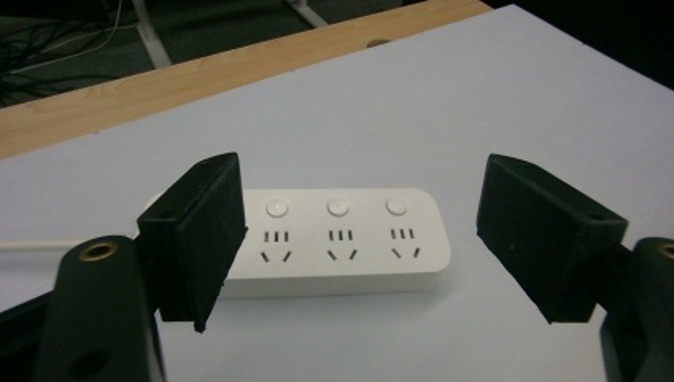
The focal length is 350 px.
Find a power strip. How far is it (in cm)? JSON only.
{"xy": [337, 242], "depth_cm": 22.5}
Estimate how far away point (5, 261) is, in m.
0.231
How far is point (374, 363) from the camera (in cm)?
21.2
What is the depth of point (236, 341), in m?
0.213
